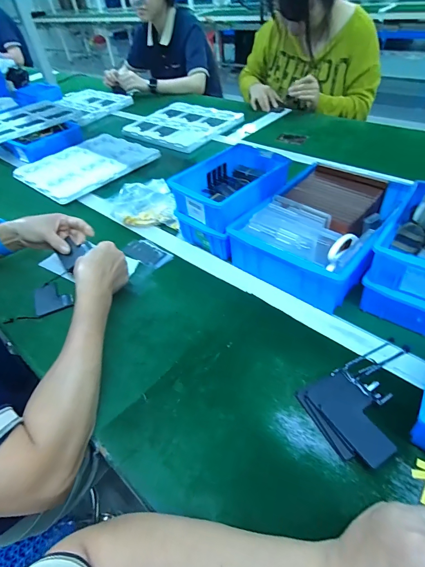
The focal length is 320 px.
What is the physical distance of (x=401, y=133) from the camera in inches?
41.18

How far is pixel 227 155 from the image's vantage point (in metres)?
0.653

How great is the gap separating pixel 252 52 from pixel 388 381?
1352 millimetres

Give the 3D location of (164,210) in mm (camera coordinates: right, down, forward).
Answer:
(-100, -153, 668)

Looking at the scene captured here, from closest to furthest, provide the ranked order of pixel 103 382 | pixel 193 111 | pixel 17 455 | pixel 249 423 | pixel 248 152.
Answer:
pixel 17 455, pixel 249 423, pixel 103 382, pixel 248 152, pixel 193 111

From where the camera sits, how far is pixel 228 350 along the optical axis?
449 mm

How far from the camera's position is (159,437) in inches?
14.73

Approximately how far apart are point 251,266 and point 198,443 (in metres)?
0.285

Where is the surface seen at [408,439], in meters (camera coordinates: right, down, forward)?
(0.212, 0.167, 0.346)

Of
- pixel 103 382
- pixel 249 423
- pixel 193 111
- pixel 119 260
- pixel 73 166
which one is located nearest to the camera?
pixel 249 423

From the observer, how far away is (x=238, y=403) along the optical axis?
393mm

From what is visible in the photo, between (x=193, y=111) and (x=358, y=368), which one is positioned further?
(x=193, y=111)

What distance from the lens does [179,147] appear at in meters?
0.952

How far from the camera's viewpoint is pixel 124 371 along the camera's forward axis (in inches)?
17.14

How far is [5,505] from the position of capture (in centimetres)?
30.1

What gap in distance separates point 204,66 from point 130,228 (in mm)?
1185

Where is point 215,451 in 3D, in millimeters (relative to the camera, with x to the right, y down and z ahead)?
(4, 187, 357)

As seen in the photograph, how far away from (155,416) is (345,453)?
21.7 centimetres

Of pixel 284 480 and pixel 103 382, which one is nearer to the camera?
pixel 284 480

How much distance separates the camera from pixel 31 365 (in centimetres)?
48.0

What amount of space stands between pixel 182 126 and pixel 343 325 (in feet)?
3.017

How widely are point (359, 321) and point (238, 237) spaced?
0.727ft

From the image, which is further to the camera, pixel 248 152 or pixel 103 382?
pixel 248 152
